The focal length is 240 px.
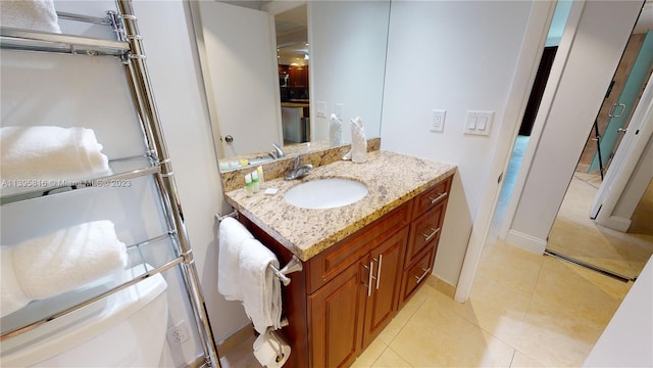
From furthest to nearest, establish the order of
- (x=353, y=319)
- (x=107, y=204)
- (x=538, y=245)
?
(x=538, y=245), (x=353, y=319), (x=107, y=204)

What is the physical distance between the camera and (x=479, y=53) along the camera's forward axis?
3.91 ft

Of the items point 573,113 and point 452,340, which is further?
point 573,113

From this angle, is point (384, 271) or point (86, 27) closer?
point (86, 27)

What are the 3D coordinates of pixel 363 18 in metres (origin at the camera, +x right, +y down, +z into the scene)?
(0.23, -1.01, 1.47)

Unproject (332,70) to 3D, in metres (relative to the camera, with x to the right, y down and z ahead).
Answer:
(0.03, -0.70, 1.48)

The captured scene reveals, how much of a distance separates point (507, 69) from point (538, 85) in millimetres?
5887

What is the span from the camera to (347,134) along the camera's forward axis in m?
1.56

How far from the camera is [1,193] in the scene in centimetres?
50

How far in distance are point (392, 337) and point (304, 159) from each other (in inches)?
44.2

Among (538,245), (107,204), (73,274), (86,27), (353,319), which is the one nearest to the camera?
(73,274)

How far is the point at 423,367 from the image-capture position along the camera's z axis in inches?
47.9

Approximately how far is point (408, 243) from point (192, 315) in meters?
1.07

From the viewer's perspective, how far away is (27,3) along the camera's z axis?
0.44m

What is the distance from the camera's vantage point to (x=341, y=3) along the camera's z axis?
1402 millimetres

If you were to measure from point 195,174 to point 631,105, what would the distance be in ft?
12.0

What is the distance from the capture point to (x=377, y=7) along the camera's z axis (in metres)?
1.44

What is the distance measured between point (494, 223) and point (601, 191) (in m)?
1.10

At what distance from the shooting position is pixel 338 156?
1.48 m

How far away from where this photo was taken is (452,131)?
135 centimetres

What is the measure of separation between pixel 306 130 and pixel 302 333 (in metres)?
1.00

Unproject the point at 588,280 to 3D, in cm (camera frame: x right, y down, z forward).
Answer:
(192, 71, 176)

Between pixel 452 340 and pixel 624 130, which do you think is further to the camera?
pixel 624 130
